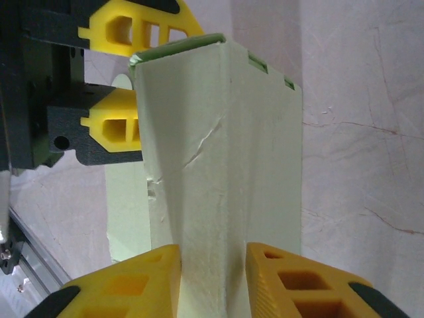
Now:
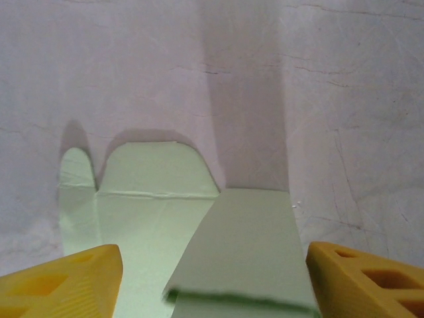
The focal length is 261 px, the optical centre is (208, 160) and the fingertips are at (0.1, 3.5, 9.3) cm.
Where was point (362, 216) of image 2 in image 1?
[399, 120]
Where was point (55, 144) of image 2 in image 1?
[109, 69]
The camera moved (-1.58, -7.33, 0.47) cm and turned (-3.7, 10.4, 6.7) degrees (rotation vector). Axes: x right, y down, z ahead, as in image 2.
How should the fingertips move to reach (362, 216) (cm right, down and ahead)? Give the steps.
In image 1: (399, 120)
Lens distortion: small
Without the rotation = (399, 120) rotated by (3.7, -10.4, -6.7) degrees = (330, 90)
Disparity in y = 90 - 216 = -126 px
Pixels from centre = 90 - 160 = -70 px
Depth = (focal length * move down - pixels from centre * move ahead) / disparity = (261 * (-7.33) - (-70) * 0.47) / (-126) = (-1913.13 - (-32.9)) / (-126) = -1880.23 / (-126) = 14.9 cm
Right of the camera = (x - centre x) * depth / focal length = (362 - 208) * 14.9 / 261 = 8.8 cm
Down from the camera = (y - centre y) * depth / focal length = (216 - 160) * 14.9 / 261 = 3.2 cm
From the fingertips = (right, down, depth) - fingertips = (8.8, 3.2, 14.9) - (0.1, 3.5, 9.3) = (8.7, -0.3, 5.6) cm
Is that point where the fingertips would close? no
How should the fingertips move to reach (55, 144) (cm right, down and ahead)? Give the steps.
In image 1: (109, 69)
Lens distortion: small
Without the rotation = (109, 69) rotated by (3.7, -10.4, -6.7) degrees = (34, 56)
Disparity in y = 56 - 144 = -88 px
Pixels from centre = 56 - 160 = -104 px
Depth = (focal length * move down - pixels from centre * move ahead) / disparity = (261 * (-7.33) - (-104) * 0.47) / (-88) = (-1913.13 - (-48.88)) / (-88) = -1864.25 / (-88) = 21.2 cm
Right of the camera = (x - centre x) * depth / focal length = (55 - 208) * 21.2 / 261 = -12.4 cm
Down from the camera = (y - centre y) * depth / focal length = (144 - 160) * 21.2 / 261 = -1.3 cm
From the fingertips = (right, down, depth) - fingertips = (-12.4, -1.3, 21.2) - (0.1, 3.5, 9.3) = (-12.5, -4.8, 11.9) cm
Is that point where the fingertips would close? no
